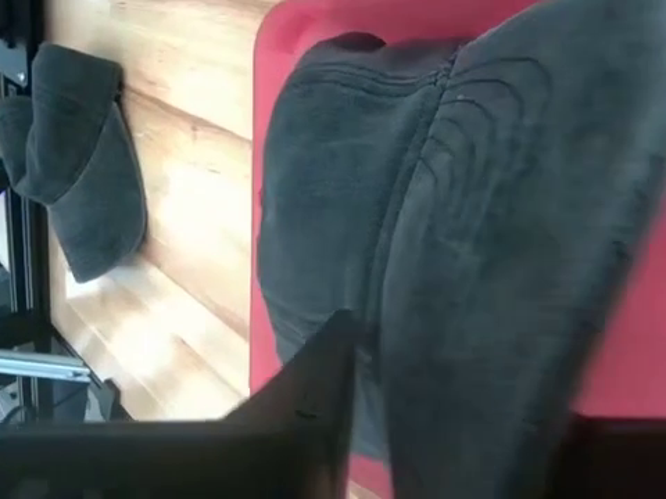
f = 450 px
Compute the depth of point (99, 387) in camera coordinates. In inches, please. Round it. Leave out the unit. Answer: 20
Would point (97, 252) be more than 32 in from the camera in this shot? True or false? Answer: False
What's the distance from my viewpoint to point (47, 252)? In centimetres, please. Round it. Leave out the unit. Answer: 53
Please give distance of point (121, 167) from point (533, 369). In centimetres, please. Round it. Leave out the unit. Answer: 36
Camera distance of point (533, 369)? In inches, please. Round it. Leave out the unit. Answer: 4
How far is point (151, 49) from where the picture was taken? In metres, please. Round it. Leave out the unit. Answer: 0.33
